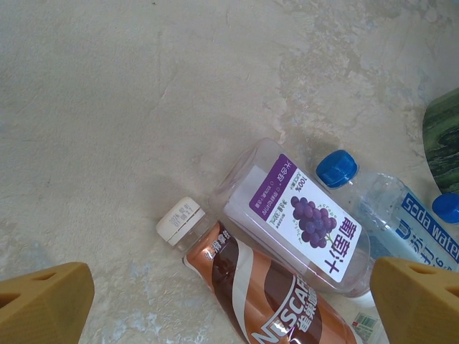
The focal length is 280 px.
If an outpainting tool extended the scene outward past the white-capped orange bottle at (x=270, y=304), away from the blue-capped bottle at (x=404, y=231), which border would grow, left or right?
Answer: left
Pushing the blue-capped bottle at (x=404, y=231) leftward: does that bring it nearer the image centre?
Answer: yes
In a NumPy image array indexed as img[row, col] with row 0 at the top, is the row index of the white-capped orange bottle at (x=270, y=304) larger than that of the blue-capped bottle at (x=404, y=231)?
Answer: yes
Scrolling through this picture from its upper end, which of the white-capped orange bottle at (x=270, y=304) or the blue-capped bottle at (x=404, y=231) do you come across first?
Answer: the blue-capped bottle
